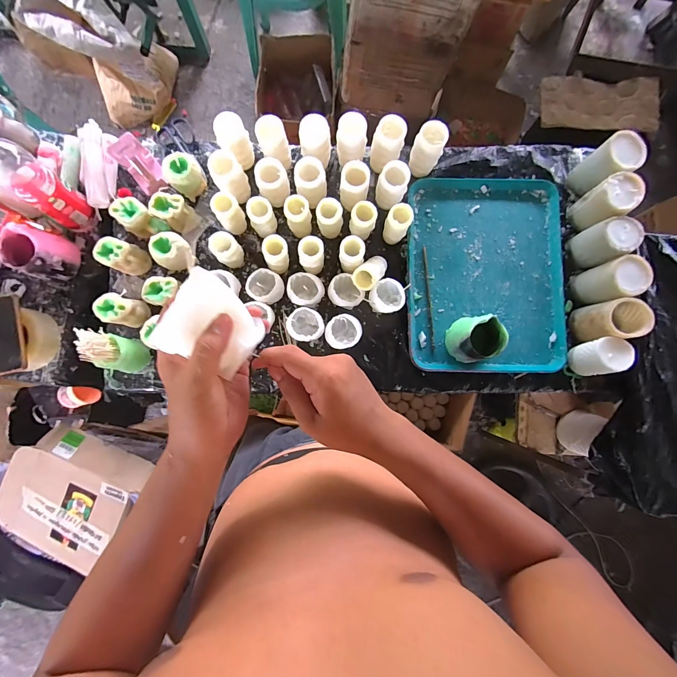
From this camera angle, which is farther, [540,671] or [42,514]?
[42,514]

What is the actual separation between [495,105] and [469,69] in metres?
0.17

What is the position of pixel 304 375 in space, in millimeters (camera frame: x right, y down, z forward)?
(-31, 33, 292)

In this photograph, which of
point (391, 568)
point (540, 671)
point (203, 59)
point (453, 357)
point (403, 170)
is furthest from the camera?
point (203, 59)

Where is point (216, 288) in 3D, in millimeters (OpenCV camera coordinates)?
(-99, -41, 262)

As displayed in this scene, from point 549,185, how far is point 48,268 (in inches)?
42.61

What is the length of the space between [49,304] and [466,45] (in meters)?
1.56

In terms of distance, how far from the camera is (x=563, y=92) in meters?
1.10

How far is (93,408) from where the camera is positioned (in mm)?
1002

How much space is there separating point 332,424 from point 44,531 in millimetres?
832

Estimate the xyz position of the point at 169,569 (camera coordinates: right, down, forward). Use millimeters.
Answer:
(-154, 210, 293)

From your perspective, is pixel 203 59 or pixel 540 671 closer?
pixel 540 671

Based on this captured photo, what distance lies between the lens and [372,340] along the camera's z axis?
0.73 metres

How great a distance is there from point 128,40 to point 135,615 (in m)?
1.65

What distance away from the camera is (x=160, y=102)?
54.59 inches

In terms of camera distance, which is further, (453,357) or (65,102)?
(65,102)

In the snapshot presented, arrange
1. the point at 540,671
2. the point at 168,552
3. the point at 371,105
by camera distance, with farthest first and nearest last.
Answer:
the point at 371,105 > the point at 168,552 > the point at 540,671

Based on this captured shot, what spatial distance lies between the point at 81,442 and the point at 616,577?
6.709 ft

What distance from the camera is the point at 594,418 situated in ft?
3.07

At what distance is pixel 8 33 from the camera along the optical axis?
144.6 cm

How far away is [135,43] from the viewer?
3.816 feet

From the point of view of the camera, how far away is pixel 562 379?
71.5cm

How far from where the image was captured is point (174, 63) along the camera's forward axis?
1.44 metres
